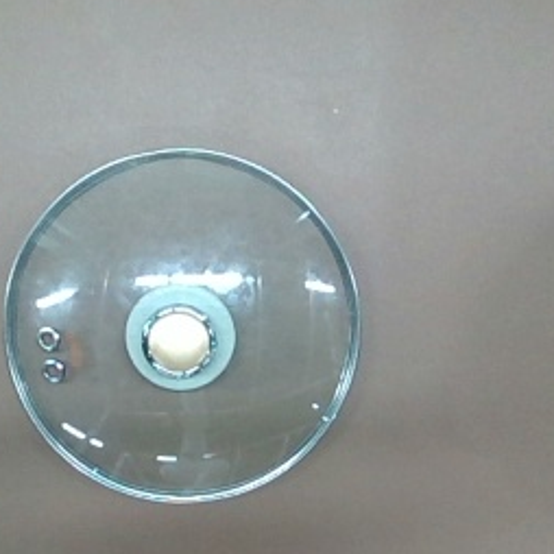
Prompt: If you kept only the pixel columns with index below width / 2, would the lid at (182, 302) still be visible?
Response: yes

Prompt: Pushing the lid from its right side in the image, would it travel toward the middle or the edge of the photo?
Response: the edge

